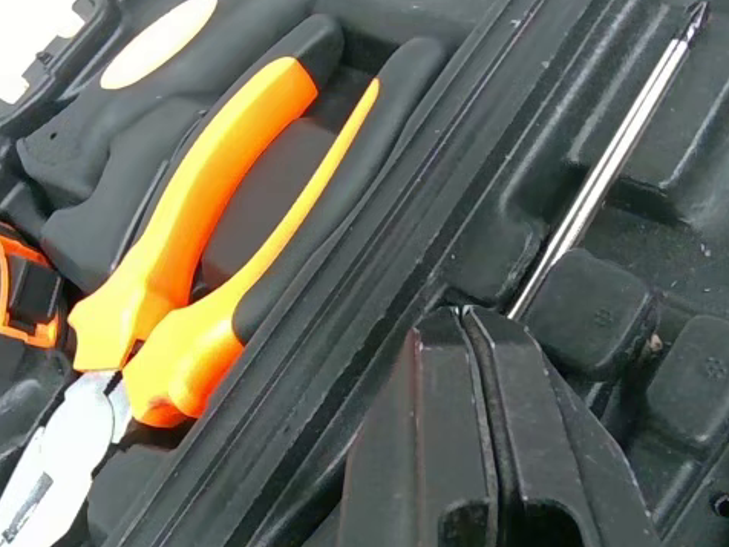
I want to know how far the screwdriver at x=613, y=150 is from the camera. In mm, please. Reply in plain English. The z-distance from the camera to the screwdriver at x=613, y=150 is 113 mm.
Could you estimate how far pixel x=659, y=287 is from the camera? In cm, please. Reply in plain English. From where the picture was taken, pixel x=659, y=287 is about 11 cm away.
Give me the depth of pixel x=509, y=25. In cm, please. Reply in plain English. The distance from the camera to pixel x=509, y=25 is 13 cm.
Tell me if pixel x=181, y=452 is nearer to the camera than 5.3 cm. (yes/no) no
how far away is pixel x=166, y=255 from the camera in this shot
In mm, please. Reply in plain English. Pixel x=166, y=255 sits 134 mm from the camera.
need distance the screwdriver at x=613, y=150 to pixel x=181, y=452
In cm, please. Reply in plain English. The distance from the screwdriver at x=613, y=150 to pixel x=181, y=452 is 10 cm.
